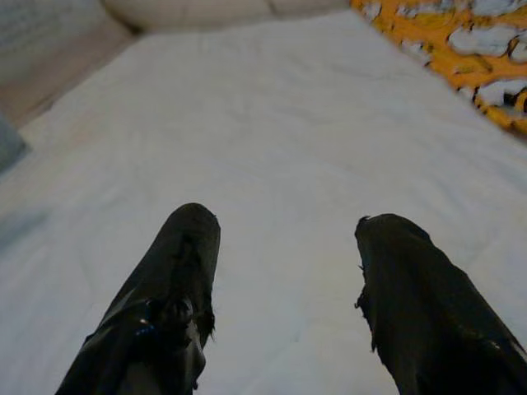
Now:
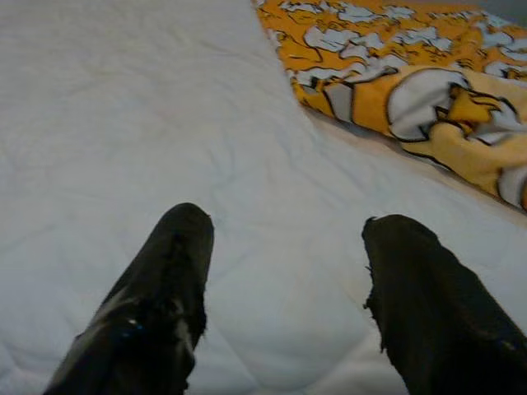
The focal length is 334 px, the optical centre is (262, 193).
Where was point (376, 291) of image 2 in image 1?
on the gripper
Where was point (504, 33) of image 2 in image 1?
out of view
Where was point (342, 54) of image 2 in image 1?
[514, 58]
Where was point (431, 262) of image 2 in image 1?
on the gripper
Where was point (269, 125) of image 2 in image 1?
[487, 168]
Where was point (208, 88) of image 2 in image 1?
[379, 124]
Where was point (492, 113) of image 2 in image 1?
out of view
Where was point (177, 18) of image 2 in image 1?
[293, 43]
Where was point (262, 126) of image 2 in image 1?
[478, 170]
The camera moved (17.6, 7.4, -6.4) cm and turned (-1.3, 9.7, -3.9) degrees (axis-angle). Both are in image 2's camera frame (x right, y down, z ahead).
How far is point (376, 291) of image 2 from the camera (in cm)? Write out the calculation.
Match in image 1: it moves with the camera, so can't triangulate
Depth by eye ≈ 9.0 cm
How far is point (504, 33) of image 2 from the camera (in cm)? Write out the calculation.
Match in image 1: out of view, so can't triangulate
Depth by eye ≈ 93.4 cm
